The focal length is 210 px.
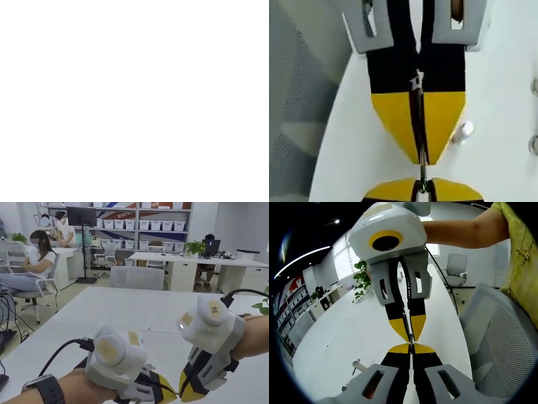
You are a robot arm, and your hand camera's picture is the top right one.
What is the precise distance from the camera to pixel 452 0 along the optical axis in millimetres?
87

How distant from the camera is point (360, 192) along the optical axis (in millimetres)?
231

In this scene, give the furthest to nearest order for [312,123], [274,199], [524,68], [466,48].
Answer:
[312,123], [524,68], [274,199], [466,48]

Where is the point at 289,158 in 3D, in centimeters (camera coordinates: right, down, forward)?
(-16.3, 8.2, 25.6)

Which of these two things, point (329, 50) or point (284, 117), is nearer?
point (284, 117)

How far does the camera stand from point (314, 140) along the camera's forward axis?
0.990 ft

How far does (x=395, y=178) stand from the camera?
0.23 metres

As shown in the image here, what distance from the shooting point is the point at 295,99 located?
0.26 metres

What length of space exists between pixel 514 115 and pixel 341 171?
0.23 meters

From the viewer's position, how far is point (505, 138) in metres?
0.24

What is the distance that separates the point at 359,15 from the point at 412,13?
9.51 inches

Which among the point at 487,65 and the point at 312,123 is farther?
the point at 312,123

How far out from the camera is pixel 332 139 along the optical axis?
0.840 feet

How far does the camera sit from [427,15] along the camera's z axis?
0.320ft

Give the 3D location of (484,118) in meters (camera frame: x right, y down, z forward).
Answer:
(0.101, 0.023, 0.248)

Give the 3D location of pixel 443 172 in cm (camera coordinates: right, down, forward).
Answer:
(4.6, 8.3, 23.1)

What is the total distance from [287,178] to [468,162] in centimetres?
24.7

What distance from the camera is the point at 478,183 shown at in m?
0.22

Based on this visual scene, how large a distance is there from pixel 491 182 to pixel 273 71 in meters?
0.30

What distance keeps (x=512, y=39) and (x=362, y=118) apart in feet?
0.83

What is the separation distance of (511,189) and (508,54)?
190 millimetres

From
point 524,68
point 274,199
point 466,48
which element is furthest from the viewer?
point 524,68
